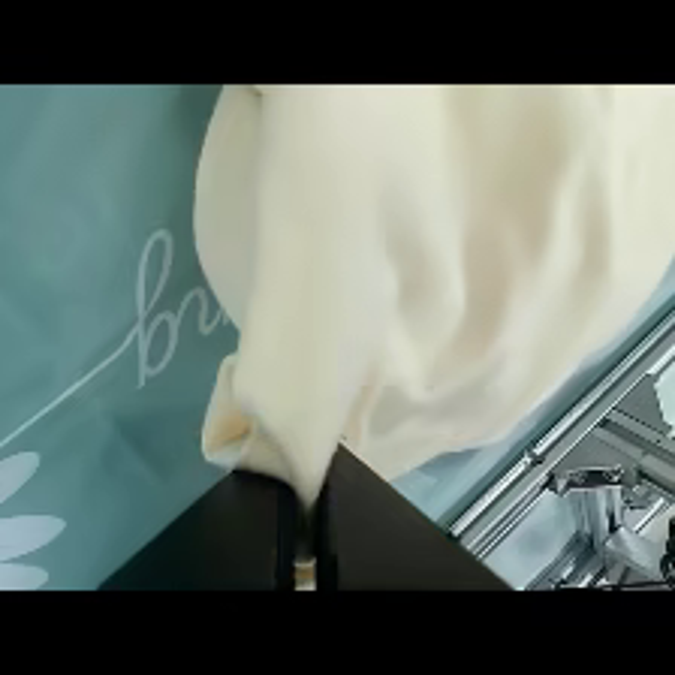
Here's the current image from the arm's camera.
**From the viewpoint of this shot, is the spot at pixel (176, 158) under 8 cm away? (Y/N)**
N

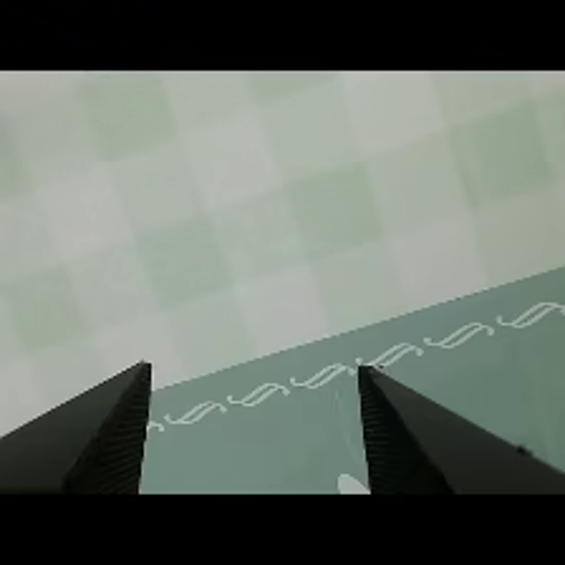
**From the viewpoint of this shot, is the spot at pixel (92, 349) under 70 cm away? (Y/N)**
Y

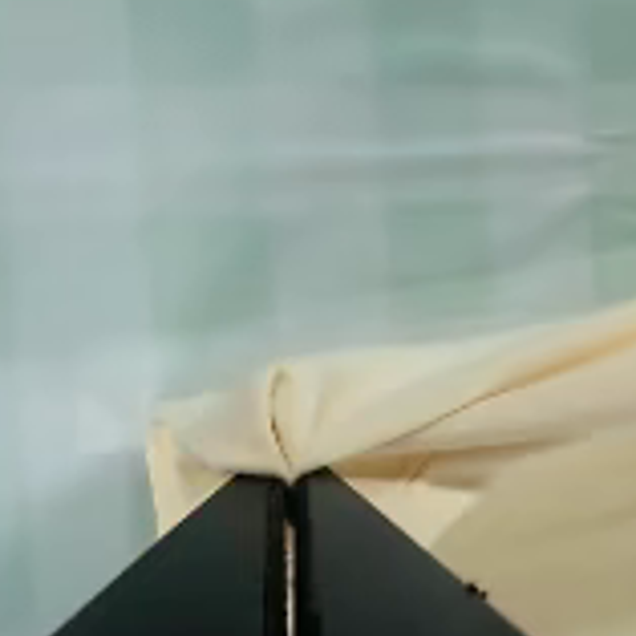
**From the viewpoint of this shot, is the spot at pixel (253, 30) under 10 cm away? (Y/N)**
N

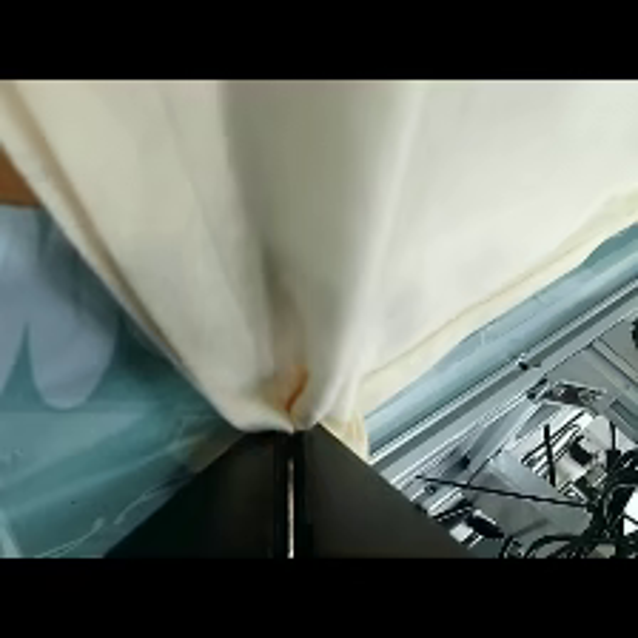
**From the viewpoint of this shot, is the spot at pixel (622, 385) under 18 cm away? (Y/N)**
N

